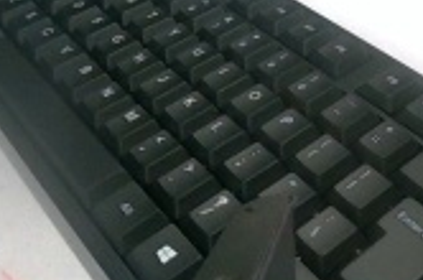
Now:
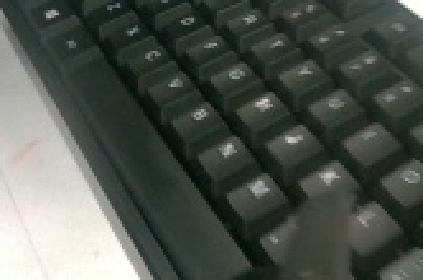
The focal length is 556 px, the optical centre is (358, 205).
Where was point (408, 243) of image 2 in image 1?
[251, 141]
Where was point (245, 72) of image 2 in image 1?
[125, 37]
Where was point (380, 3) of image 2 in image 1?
out of view
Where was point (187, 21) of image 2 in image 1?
[78, 5]
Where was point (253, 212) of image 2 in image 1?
[126, 132]
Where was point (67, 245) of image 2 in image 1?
out of view
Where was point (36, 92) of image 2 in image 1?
out of view
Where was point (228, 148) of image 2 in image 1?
[108, 91]
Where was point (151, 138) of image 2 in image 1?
[44, 91]
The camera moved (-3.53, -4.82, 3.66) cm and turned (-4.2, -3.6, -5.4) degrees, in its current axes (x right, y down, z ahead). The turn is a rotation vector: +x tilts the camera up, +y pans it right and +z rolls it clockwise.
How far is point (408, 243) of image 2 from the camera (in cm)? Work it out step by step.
Same point in image 1: (251, 141)
Lens distortion: small
Corrected for the turn = (251, 141) rotated by (4.2, 3.6, 5.4) degrees = (294, 92)
Shift in y = 92 - 243 = -151 px
Pixels from centre = 92 - 205 = -113 px
Depth = (focal length · move down - pixels from centre · move ahead) / shift = (556 · (-4.82) - (-113) · 3.66) / (-151) = (-2679.92 - (-413.58)) / (-151) = -2266.34 / (-151) = 15.0 cm
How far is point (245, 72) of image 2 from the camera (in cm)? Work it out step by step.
Same point in image 1: (125, 37)
Lens distortion: small
Corrected for the turn = (125, 37) rotated by (4.2, 3.6, 5.4) degrees = (178, -24)
Shift in y = -24 - 72 = -96 px
Pixels from centre = -24 - 205 = -229 px
Depth = (focal length · move down - pixels from centre · move ahead) / shift = (556 · (-4.82) - (-229) · 3.66) / (-96) = (-2679.92 - (-838.14)) / (-96) = -1841.78 / (-96) = 19.2 cm
